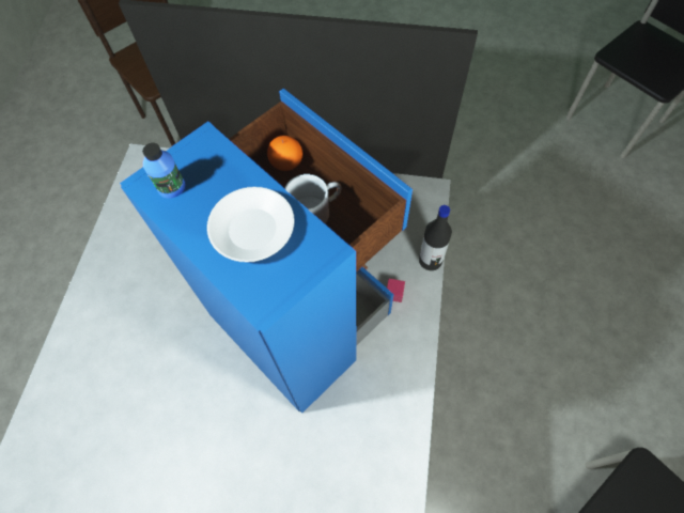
**Estimate the distance between the camera and the spot at pixel [498, 266]. (in cm)**
The z-distance from the camera to the spot at pixel [498, 266] is 266 centimetres.

**Estimate depth: the bottle located at [162, 171]. (in cm)**
The distance between the lens and the bottle located at [162, 171] is 91 centimetres.

**Depth ordering question: the spot at pixel [346, 221] in front of the plate located at [250, 224] relative to the camera? Reply YES or NO.**
NO

**how far apart the plate located at [250, 224] and the spot at pixel [470, 211]
(in cm)**
A string stretched from the plate located at [250, 224] to the spot at pixel [470, 211] would measure 207 centimetres.

**What depth would a depth sensor at the camera report for the spot at pixel [421, 124]? (in cm)**
Seen from the camera, the spot at pixel [421, 124] lies at a depth of 204 centimetres.

**How far off is the spot at pixel [498, 266] from the bottle located at [162, 171]? (in cm)**
From the bottle located at [162, 171] to the spot at pixel [498, 266] it is 208 centimetres.

